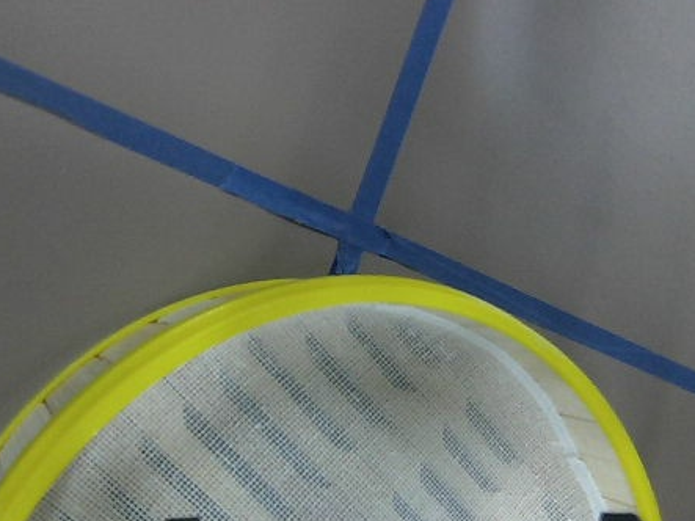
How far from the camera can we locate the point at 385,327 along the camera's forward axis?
0.739ft

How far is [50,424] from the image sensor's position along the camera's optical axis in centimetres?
15.9

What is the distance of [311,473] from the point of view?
220 mm

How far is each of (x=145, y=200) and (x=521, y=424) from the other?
5.65 inches

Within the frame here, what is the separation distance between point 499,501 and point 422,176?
0.389ft

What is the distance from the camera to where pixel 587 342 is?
12.03 inches

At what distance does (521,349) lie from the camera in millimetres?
228

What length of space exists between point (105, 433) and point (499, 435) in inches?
5.04

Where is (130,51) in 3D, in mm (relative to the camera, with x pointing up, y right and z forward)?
(65, -67, 225)

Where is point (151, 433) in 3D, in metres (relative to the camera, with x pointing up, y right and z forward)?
(-0.047, -0.053, 0.195)

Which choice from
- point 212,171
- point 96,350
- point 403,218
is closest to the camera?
point 96,350

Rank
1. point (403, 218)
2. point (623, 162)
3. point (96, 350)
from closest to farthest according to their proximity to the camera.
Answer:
point (96, 350), point (403, 218), point (623, 162)

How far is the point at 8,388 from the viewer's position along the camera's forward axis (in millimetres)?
207

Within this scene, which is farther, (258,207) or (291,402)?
(258,207)

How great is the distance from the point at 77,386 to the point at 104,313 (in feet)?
0.118

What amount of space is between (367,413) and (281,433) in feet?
0.097

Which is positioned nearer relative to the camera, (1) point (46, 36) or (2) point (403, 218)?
(1) point (46, 36)

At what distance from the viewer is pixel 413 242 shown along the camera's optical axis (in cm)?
26.8

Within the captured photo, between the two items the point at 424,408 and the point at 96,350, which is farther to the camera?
the point at 424,408

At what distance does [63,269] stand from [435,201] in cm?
13.3

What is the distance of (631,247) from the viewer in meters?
0.317

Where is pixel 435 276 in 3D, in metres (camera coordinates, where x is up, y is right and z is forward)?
(-0.006, 0.033, 0.271)

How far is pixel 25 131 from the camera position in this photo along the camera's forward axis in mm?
211
